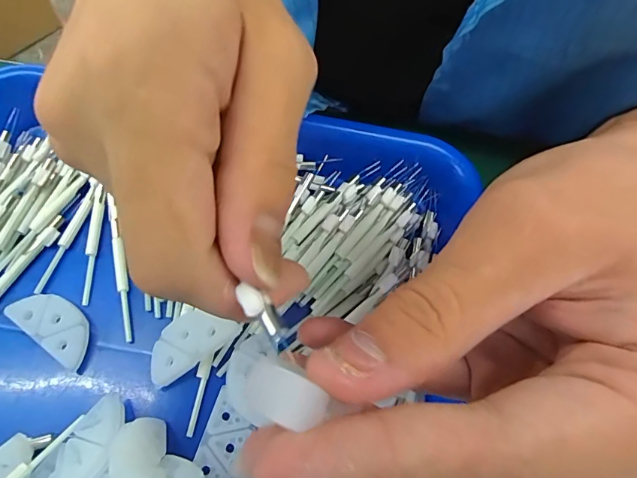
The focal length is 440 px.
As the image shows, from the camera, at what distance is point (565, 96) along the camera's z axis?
21.3 centimetres

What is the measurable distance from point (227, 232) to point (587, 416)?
0.08 metres

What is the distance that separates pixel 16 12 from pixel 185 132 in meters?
1.19

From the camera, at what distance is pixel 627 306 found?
10.1cm

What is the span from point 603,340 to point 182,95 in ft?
0.35

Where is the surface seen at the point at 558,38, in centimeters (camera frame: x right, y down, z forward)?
(9.4, -7.9, 18.3)

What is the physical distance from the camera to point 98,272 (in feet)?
0.62

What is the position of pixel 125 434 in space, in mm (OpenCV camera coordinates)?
(-69, 70, 151)

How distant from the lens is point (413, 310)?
9.8cm

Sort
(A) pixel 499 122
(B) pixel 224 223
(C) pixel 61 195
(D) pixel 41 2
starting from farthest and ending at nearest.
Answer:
(D) pixel 41 2, (A) pixel 499 122, (C) pixel 61 195, (B) pixel 224 223

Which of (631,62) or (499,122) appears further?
(499,122)

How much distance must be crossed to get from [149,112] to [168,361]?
4.43 inches

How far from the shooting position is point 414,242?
206mm

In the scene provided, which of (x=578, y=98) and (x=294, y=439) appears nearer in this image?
(x=294, y=439)

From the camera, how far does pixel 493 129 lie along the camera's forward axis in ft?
0.81

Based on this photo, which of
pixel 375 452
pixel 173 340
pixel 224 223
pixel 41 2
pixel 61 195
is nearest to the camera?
pixel 375 452

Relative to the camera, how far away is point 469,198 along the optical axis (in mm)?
210

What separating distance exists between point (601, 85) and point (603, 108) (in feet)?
0.05

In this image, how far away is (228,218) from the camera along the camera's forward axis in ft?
0.33

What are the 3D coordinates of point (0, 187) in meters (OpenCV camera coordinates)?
(-0.148, -0.024, 0.190)

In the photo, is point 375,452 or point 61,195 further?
point 61,195

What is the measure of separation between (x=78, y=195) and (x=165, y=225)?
0.439 ft

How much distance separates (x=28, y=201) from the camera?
0.19 meters
